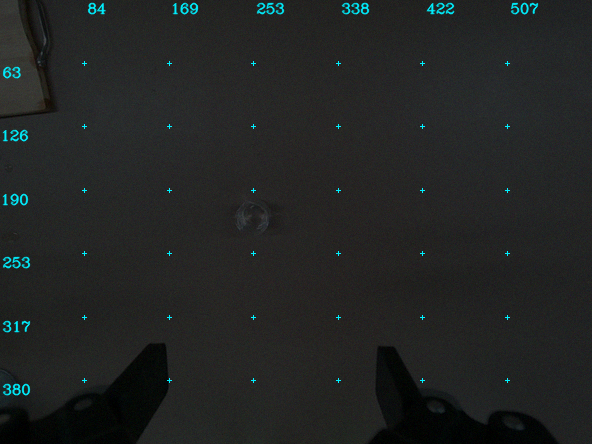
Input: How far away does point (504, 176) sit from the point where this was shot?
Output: That's 55.3cm.
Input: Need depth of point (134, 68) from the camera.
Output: Estimated at 52.5cm.
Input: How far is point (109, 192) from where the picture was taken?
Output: Point (109, 192) sits about 56.2cm away.
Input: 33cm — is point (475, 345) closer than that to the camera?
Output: no
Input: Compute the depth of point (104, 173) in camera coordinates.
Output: 55.6cm from the camera.
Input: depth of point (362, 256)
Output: Depth: 57.9cm.
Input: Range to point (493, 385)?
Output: Somewhere near 62.4cm.
